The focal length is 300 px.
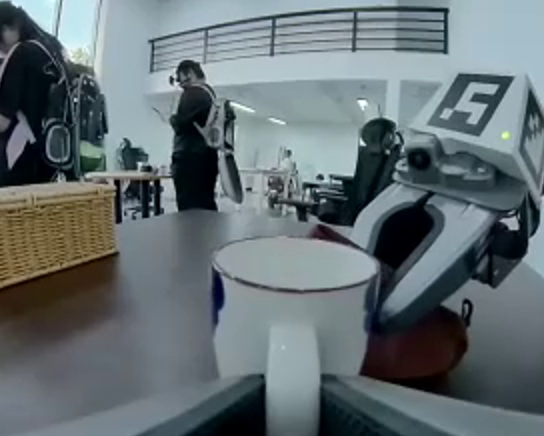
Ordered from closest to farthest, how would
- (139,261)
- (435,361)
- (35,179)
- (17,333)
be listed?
(435,361) < (17,333) < (139,261) < (35,179)

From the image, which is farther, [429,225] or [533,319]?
[533,319]

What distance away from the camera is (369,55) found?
4272 mm

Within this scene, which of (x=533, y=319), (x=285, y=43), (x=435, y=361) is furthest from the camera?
(x=285, y=43)

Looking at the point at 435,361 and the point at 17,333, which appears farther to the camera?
the point at 17,333

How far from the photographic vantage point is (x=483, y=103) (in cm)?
16.4

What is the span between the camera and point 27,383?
0.494 feet

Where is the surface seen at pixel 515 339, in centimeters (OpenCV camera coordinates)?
(21.6, 10.9, 21.2)

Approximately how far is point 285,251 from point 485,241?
0.129 m

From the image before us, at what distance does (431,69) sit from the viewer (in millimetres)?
3915

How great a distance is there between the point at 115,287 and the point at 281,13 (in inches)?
223.64

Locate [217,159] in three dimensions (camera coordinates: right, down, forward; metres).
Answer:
(-0.458, -0.492, 2.458)

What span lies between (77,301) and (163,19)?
7.212 m

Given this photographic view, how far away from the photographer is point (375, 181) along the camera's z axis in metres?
1.648

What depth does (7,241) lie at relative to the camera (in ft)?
0.884

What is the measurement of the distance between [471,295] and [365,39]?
197.78 inches

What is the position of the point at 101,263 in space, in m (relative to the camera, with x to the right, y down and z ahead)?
(-0.230, 0.060, 0.372)

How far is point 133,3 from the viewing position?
5.086 m

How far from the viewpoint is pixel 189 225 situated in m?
0.627

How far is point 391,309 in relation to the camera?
0.516 ft

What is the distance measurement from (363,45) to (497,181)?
5.144 meters

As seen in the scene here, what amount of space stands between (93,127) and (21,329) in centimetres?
121.2
